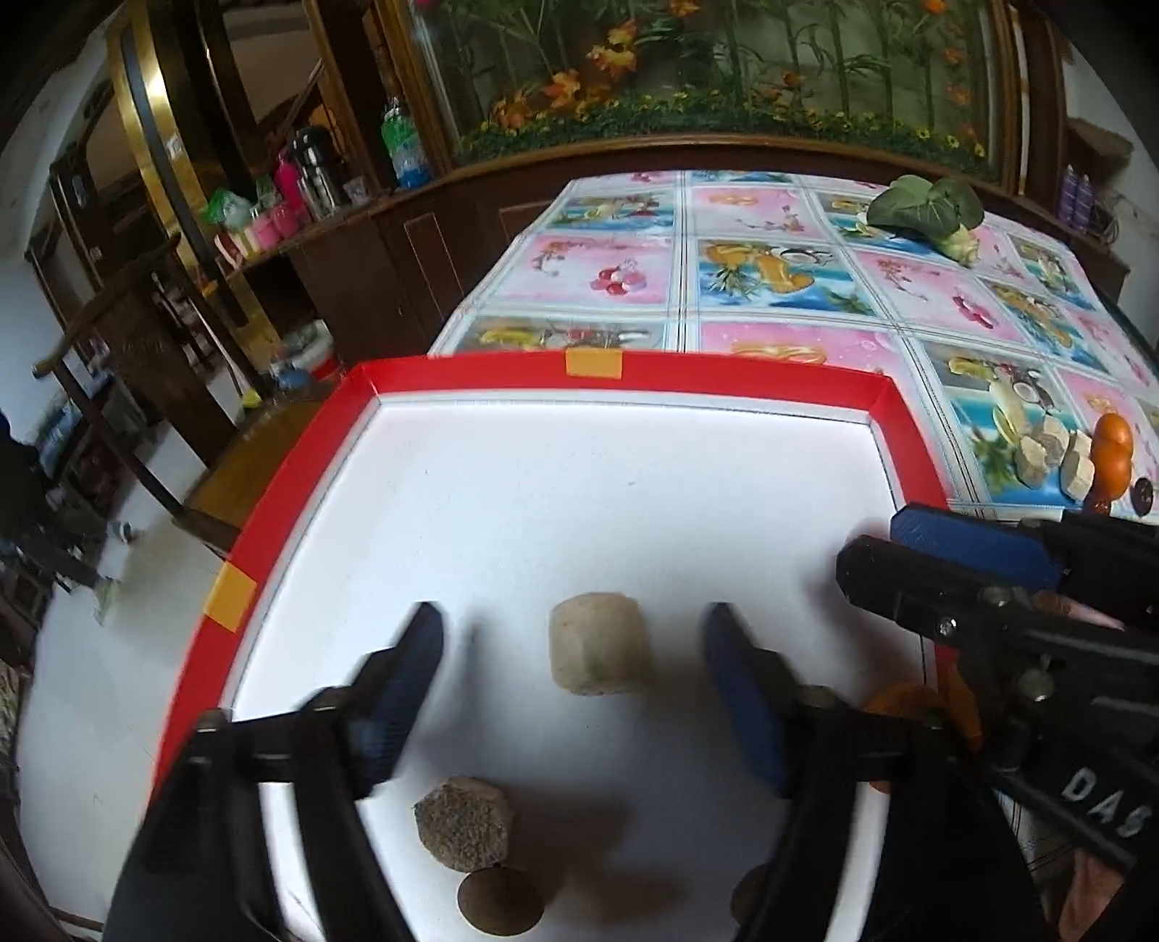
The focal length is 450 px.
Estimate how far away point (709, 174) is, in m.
0.414
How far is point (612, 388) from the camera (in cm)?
18.8
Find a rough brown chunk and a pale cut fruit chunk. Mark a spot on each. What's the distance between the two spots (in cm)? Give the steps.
Rough brown chunk: at (463, 822), depth: about 8.5 cm
Pale cut fruit chunk: at (595, 644), depth: about 10.4 cm
Offset across the image: about 5.4 cm
Depth offset = 10.4 - 8.5 = 1.9 cm
Distance = sqrt(offset across the image^2 + depth offset^2) = sqrt(5.4^2 + 1.9^2) = 5.7 cm
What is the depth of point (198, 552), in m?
1.269
